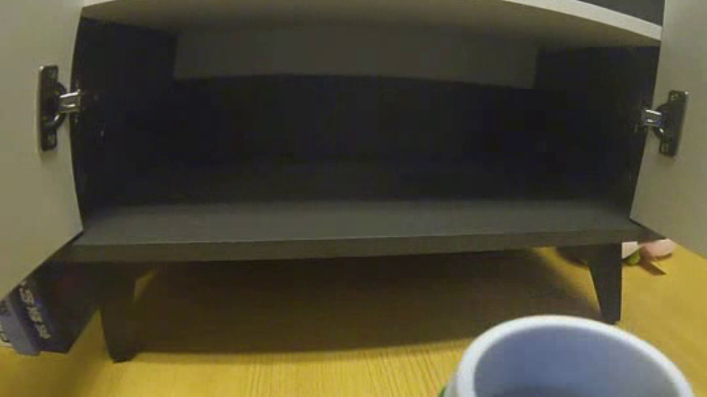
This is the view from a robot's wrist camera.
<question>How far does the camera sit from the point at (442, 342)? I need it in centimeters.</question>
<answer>31.6</answer>
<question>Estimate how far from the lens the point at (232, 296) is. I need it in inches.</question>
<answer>15.2</answer>
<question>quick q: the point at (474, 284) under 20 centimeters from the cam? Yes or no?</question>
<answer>no</answer>
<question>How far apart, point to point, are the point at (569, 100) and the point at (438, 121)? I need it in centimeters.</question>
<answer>16.7</answer>
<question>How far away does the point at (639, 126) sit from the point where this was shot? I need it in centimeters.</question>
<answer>29.0</answer>
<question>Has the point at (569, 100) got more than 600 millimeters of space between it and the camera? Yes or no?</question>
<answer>no</answer>
